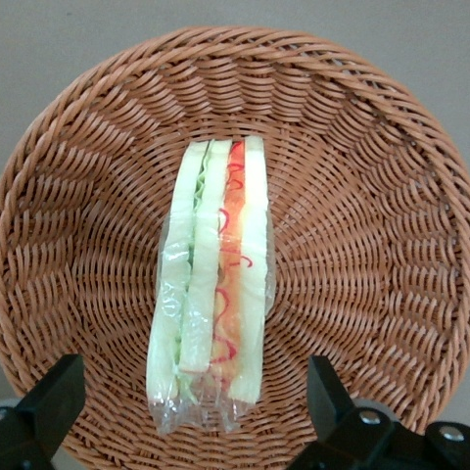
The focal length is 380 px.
How much farther forward along the gripper's axis is the sandwich seen at [212, 284] than the fingertips (metres)?
Answer: 0.008 meters
Which direction and how far sideways to align the fingertips with the sandwich seen at [212, 284] (metres)?
Answer: 0.006 meters right
how much up/down does the arm need to go, in the gripper's frame, to face the sandwich seen at [212, 284] straight on
(A) 0.032 meters up
(B) 0.032 meters down
Answer: (A) 0.032 meters up
